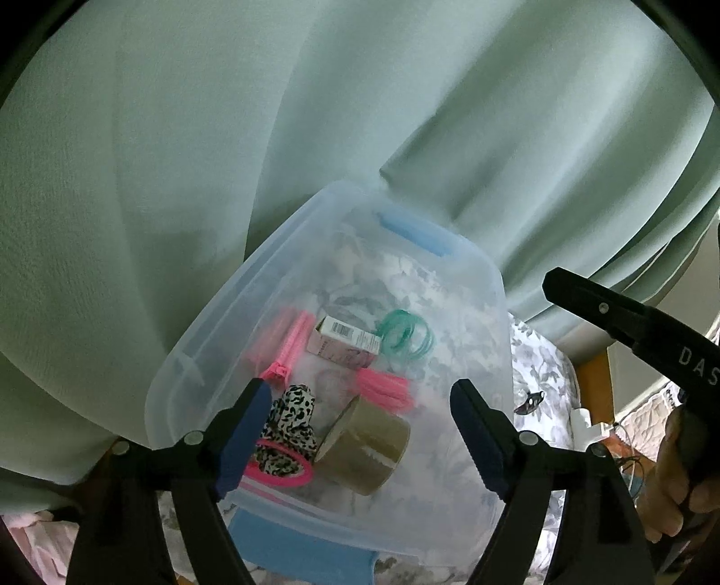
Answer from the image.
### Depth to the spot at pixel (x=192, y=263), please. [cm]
Approximately 23.3 centimeters

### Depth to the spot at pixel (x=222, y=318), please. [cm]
Approximately 15.1 centimeters

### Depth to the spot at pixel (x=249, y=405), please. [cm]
Approximately 8.9 centimeters

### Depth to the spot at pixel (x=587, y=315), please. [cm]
Approximately 9.1 centimeters

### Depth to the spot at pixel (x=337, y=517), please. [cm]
Approximately 22.3 centimeters

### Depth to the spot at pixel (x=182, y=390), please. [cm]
Approximately 12.0 centimeters

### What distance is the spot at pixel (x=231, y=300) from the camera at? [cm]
Approximately 15.7 centimeters

